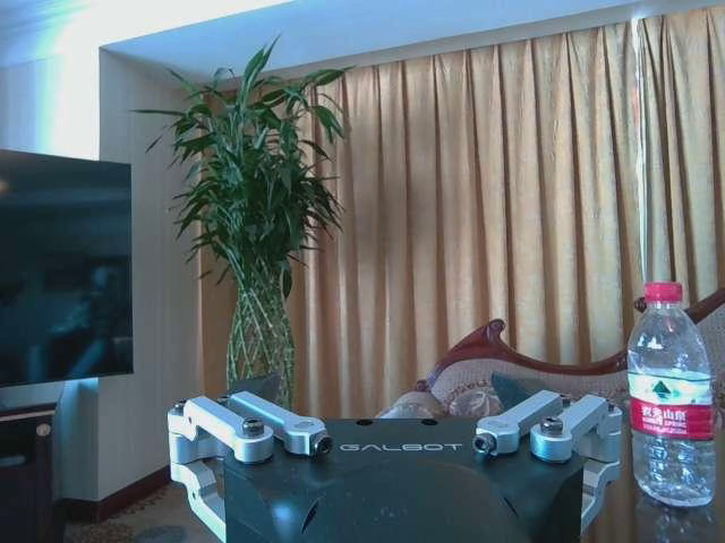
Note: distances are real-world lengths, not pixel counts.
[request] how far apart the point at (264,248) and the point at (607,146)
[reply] ~5.7 feet
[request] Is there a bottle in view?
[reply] Yes
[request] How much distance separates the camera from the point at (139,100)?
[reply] ~7.8 feet
